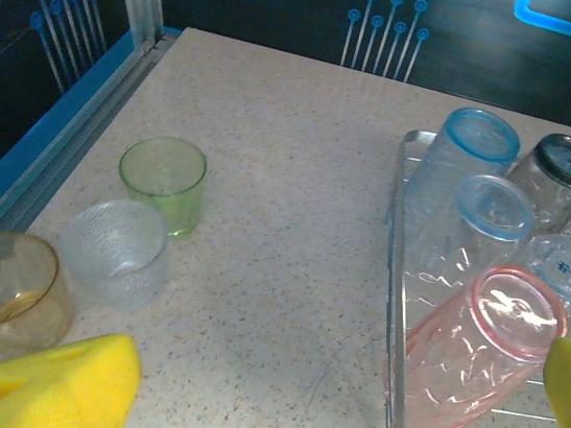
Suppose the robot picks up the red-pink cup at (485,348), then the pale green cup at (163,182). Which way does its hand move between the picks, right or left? Left.
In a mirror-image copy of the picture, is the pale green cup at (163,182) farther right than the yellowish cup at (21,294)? No.
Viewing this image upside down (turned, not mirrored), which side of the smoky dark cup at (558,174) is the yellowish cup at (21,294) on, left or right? Right.
